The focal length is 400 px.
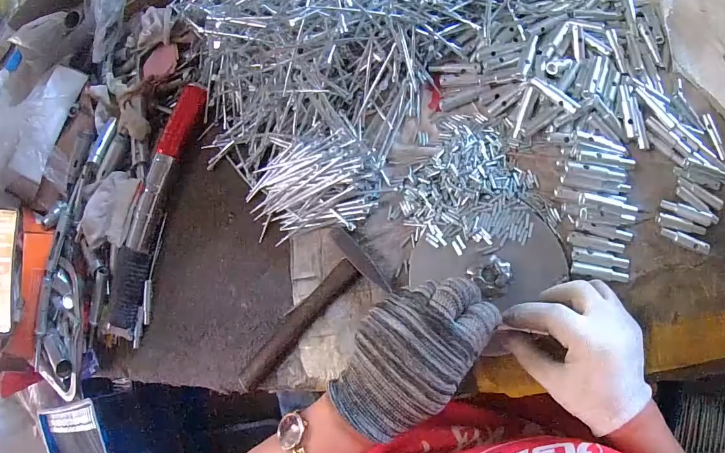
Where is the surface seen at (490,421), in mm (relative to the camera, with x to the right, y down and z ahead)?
(113, 179, 323)

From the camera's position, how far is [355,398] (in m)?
0.249

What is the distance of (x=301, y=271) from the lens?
1.190ft

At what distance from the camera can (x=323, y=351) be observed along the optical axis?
33.9 centimetres

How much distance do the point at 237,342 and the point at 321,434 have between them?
0.497 ft

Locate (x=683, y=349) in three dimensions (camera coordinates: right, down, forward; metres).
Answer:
(0.264, 0.095, 0.240)

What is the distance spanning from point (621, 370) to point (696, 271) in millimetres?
131

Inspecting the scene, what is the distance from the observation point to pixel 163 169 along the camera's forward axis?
0.411m

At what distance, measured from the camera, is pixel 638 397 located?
212mm

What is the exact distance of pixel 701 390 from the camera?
1.266 feet

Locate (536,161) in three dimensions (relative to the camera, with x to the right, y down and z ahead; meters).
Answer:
(0.147, -0.061, 0.322)

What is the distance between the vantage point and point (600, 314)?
23.1 cm

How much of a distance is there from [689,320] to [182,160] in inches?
21.45

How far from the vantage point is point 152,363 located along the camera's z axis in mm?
398

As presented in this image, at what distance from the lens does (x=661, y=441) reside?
0.677 ft
